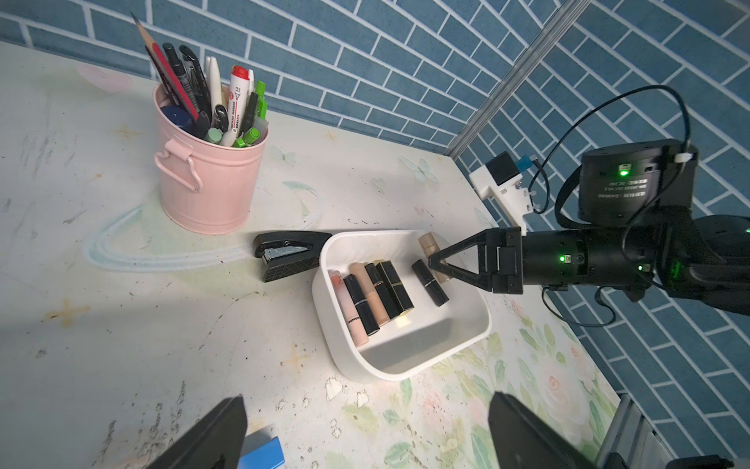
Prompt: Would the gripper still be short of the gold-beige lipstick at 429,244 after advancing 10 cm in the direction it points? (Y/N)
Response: Y

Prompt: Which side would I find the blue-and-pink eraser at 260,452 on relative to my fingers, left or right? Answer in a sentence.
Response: The blue-and-pink eraser at 260,452 is positioned to the gripper's left.

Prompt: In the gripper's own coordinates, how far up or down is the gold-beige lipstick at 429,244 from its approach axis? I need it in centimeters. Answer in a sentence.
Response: The gripper's vertical error to the gold-beige lipstick at 429,244, expressed in its own frame, is 6.7 cm down.

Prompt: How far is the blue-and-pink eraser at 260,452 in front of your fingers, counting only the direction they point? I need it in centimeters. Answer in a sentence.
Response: Moving straight along its axis, the tool tip reaches the level of the blue-and-pink eraser at 260,452 after 5.5 cm.

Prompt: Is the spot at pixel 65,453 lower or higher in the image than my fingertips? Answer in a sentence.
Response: In the image, the spot at pixel 65,453 appears lower than the fingertips.

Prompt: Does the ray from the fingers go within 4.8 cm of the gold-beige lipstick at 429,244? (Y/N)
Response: N

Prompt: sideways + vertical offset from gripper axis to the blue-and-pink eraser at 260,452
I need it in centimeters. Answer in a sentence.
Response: The sideways and vertical offset from the gripper's axis to the blue-and-pink eraser at 260,452 is 8.3 cm left and 13.6 cm down.

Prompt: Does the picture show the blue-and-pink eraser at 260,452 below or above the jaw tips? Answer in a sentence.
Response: In the picture, the blue-and-pink eraser at 260,452 is below the jaw tips.

